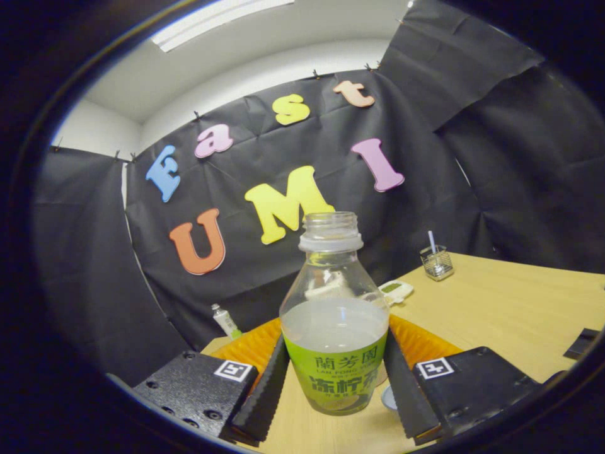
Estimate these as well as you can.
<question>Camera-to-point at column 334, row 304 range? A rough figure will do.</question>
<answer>9 cm.</answer>
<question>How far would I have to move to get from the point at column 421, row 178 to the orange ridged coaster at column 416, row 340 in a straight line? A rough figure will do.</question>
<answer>91 cm.</answer>
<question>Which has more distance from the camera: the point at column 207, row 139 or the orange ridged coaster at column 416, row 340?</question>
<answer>The point at column 207, row 139.</answer>
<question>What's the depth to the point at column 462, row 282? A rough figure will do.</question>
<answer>40 cm.</answer>
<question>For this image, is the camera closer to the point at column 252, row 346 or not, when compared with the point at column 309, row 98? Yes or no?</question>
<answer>Yes.</answer>
